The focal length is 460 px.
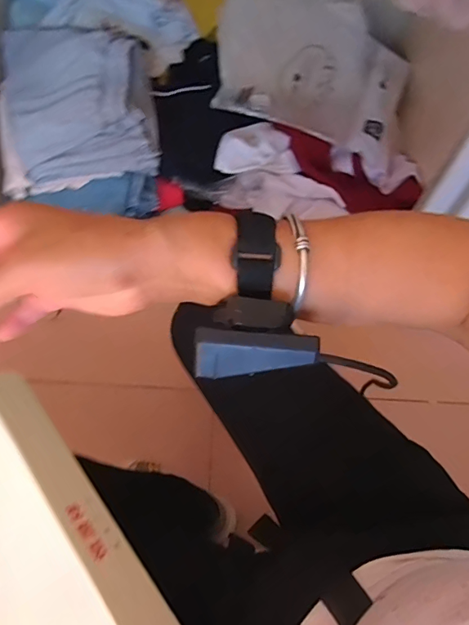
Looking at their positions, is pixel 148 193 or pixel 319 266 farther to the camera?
pixel 148 193

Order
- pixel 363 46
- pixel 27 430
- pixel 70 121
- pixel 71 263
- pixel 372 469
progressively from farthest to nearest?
1. pixel 363 46
2. pixel 70 121
3. pixel 372 469
4. pixel 27 430
5. pixel 71 263

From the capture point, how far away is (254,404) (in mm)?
506

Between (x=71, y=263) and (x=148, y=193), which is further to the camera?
(x=148, y=193)

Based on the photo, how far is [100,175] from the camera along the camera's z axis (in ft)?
2.55

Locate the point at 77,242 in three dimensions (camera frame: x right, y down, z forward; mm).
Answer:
(-83, -37, 244)

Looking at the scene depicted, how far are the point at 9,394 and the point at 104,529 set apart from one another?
14.3 cm

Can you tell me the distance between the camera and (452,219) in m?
0.27

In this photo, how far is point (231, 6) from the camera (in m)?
0.88

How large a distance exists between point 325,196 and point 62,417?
632 mm

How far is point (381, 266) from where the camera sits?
255 millimetres

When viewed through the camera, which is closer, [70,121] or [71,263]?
[71,263]

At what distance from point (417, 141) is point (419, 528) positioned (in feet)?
2.83

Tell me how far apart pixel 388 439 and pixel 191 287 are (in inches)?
12.46

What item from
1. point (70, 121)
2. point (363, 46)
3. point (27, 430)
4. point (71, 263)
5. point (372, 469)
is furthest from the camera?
point (363, 46)

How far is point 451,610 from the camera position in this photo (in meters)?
0.20

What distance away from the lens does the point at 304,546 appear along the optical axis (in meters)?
0.45

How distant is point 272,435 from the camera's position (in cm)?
49.6

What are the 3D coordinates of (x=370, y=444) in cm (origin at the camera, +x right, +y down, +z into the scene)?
(14.4, 14.0, 47.7)

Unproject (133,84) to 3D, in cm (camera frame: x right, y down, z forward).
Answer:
(-16.9, -38.0, 78.0)

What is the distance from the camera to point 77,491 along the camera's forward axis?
0.37 m

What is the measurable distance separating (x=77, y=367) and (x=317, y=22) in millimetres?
806

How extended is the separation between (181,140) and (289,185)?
271mm
